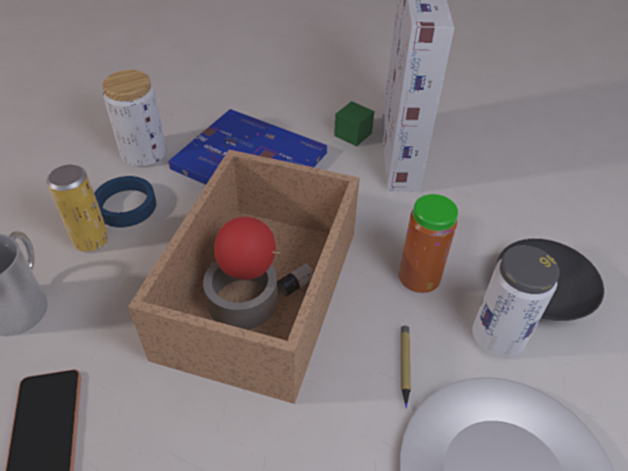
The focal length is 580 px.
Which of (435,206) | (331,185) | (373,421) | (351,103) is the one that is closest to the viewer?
(373,421)

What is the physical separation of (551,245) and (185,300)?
0.54m

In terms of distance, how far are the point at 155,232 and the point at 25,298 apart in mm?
220

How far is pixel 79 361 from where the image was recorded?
74.6 centimetres

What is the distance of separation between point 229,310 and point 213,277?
6.1 centimetres

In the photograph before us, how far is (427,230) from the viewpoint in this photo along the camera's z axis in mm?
738

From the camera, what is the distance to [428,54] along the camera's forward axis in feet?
2.60

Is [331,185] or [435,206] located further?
[331,185]

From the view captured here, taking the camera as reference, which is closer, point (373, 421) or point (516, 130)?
point (373, 421)

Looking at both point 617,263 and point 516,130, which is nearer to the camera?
point 617,263

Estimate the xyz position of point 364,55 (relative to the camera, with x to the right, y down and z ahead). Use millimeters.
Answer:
(112, -400, 1280)

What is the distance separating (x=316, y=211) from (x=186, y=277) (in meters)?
0.22

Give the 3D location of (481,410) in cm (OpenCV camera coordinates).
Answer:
(20.4, 21.3, 70.2)

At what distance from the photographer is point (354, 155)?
1.04 meters

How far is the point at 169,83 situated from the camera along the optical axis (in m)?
1.19

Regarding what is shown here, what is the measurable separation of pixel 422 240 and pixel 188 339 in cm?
31.8

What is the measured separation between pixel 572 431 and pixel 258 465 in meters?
0.37

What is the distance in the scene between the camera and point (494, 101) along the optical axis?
3.830ft

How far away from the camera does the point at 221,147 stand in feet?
3.34

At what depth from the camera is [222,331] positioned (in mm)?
640

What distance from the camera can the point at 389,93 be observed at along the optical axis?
100.4cm

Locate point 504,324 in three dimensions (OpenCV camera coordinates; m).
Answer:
(0.234, 0.109, 0.708)

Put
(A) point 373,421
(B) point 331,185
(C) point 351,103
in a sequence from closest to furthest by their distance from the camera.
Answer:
(A) point 373,421 < (B) point 331,185 < (C) point 351,103
